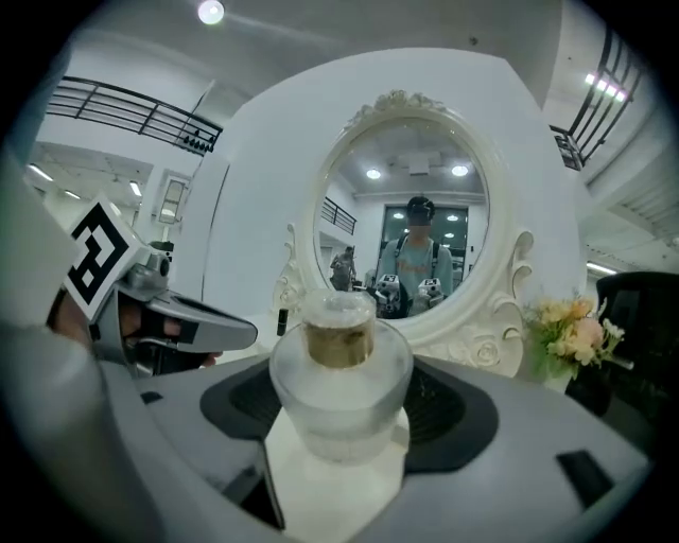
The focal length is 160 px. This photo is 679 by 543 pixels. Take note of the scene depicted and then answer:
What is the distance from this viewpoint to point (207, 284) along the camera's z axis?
3.604 feet

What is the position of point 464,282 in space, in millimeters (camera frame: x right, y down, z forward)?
(236, 17, 260)

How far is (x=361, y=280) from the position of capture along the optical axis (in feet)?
1.354

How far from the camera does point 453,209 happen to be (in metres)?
0.295

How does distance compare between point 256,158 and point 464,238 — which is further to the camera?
point 256,158

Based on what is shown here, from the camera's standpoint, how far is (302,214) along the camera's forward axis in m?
0.476

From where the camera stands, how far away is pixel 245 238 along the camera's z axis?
0.761 m

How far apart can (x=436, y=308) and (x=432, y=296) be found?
0.033 metres

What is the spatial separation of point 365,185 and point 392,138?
0.166 metres

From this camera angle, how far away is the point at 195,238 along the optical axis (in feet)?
3.451

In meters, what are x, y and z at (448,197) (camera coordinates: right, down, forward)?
(0.244, -0.172, 0.302)

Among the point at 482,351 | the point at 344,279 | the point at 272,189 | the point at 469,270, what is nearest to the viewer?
the point at 482,351

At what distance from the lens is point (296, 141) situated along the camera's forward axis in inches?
23.24

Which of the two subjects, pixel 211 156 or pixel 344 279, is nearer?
pixel 344 279

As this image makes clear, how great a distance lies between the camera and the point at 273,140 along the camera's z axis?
0.718 metres

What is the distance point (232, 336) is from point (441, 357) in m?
0.332

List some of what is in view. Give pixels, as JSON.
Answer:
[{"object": "small container", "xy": [340, 388]}, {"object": "mirror", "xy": [414, 179]}]

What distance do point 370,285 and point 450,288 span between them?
0.184 m
